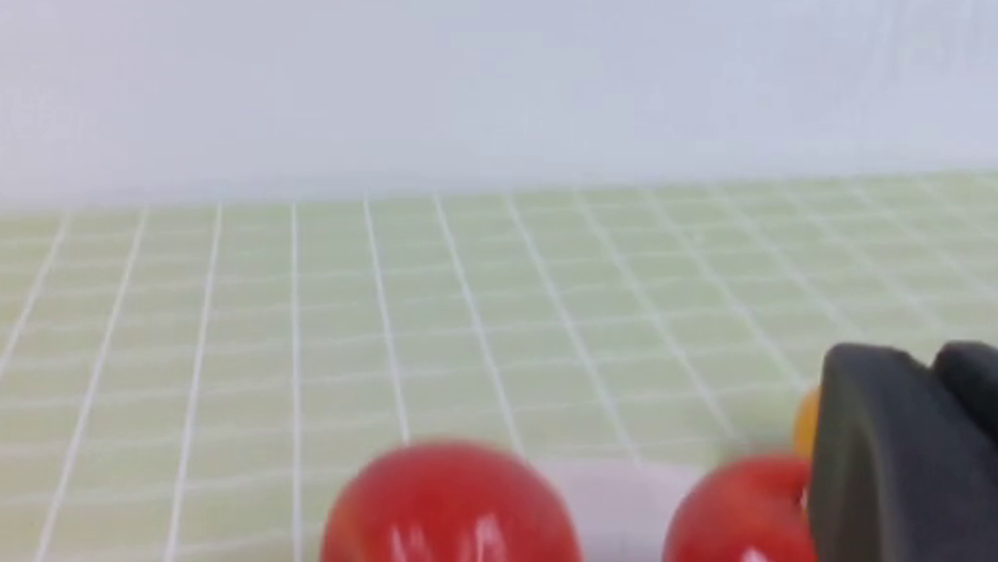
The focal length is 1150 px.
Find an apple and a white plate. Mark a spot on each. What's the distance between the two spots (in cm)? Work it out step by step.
Apple: at (449, 536), depth ~ 33.0 cm
White plate: at (623, 501), depth ~ 45.0 cm
Offset in the image plane ~ 6.9 cm
Depth offset = 45.0 - 33.0 = 12.0 cm
Total distance = sqrt(offset in the image plane**2 + depth offset**2) = sqrt(6.9**2 + 12.0**2) = 13.8 cm
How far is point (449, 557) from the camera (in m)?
0.328
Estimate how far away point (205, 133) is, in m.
0.739
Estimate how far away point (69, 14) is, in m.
0.699
